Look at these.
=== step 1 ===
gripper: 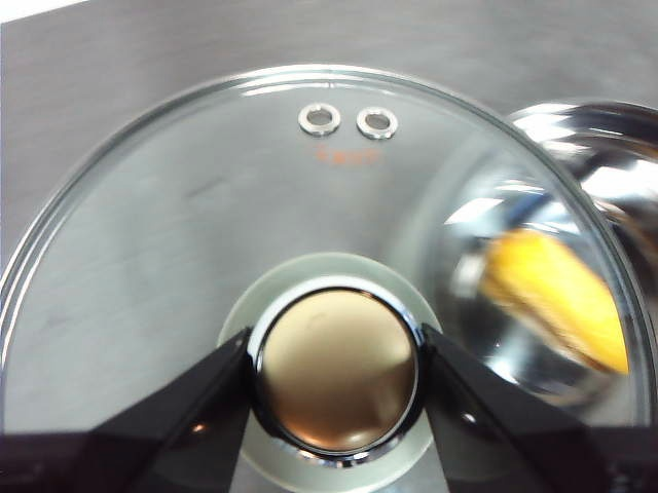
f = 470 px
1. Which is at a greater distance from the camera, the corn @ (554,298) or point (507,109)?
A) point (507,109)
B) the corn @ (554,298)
A) point (507,109)
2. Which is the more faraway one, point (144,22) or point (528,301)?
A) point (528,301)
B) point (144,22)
B) point (144,22)
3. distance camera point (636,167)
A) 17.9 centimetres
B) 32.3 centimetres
B) 32.3 centimetres
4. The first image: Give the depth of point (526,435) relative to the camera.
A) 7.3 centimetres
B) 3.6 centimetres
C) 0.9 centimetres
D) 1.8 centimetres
A) 7.3 centimetres
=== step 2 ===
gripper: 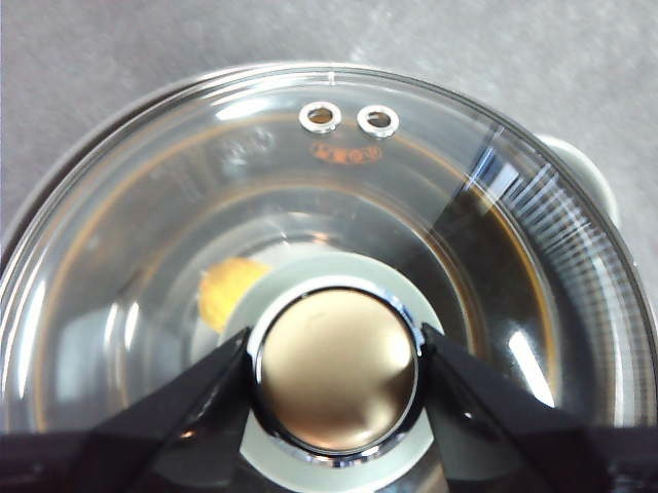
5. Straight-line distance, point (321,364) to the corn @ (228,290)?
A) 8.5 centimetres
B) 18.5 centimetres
A) 8.5 centimetres
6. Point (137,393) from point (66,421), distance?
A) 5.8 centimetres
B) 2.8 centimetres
B) 2.8 centimetres
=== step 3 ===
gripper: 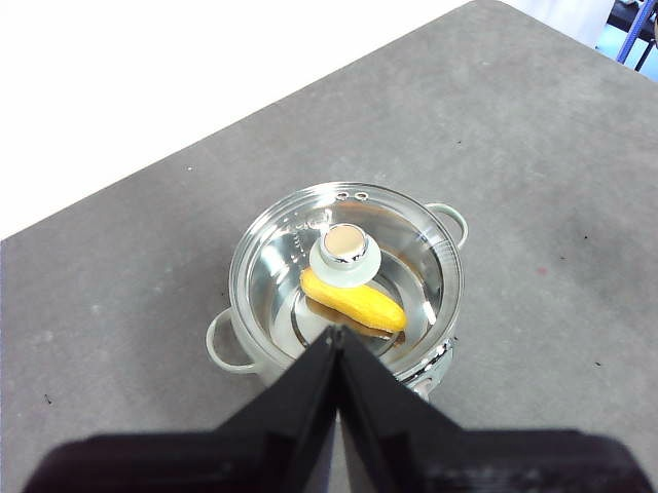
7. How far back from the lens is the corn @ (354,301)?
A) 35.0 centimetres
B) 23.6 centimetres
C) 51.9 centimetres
C) 51.9 centimetres
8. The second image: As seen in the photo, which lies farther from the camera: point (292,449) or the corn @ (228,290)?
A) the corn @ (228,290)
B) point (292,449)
A) the corn @ (228,290)
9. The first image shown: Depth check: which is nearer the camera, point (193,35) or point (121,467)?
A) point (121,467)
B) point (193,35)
A) point (121,467)
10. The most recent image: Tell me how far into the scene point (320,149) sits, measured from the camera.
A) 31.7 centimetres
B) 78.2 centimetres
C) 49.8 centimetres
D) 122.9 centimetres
B) 78.2 centimetres
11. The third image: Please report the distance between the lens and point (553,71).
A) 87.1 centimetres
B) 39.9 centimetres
A) 87.1 centimetres
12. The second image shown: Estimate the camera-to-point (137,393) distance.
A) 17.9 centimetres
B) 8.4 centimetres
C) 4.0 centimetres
A) 17.9 centimetres
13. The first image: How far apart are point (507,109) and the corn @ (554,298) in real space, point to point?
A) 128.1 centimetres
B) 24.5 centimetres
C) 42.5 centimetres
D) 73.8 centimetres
B) 24.5 centimetres
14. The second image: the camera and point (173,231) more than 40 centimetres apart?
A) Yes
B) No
B) No
